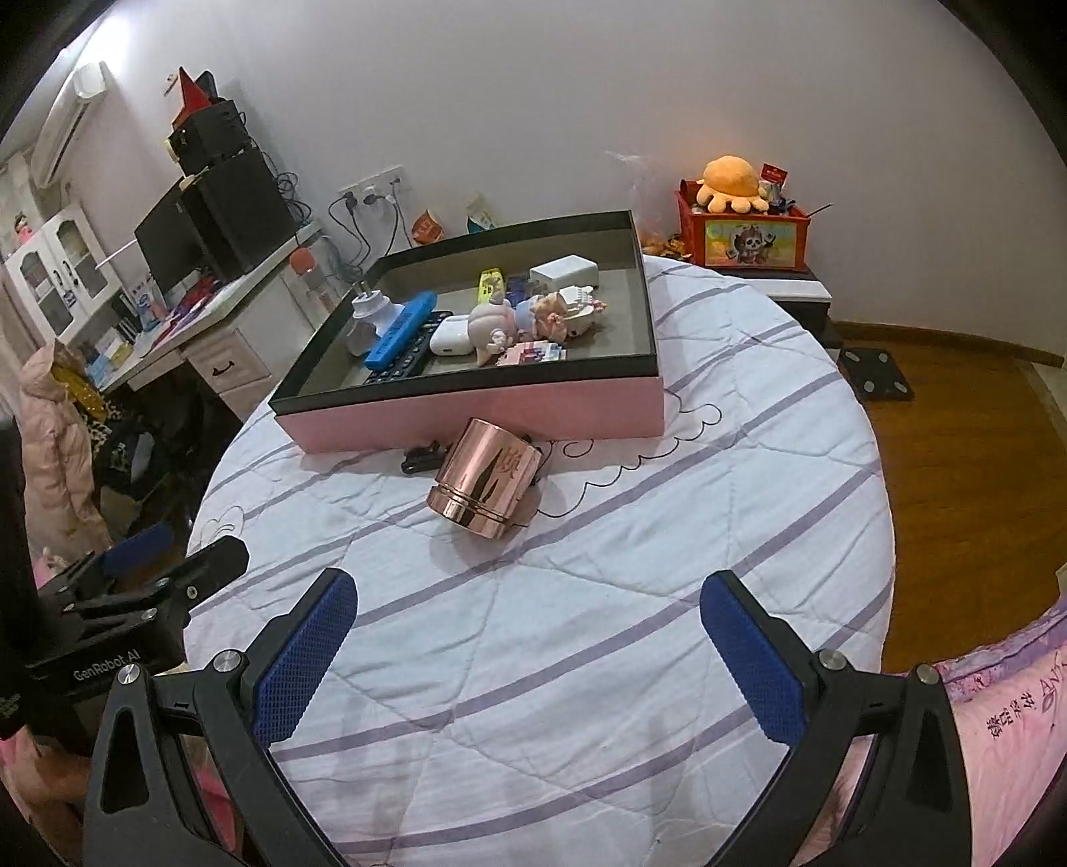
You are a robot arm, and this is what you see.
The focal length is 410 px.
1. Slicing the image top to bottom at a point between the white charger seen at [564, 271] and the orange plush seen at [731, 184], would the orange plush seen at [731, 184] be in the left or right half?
right
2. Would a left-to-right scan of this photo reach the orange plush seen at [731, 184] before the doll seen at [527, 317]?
no
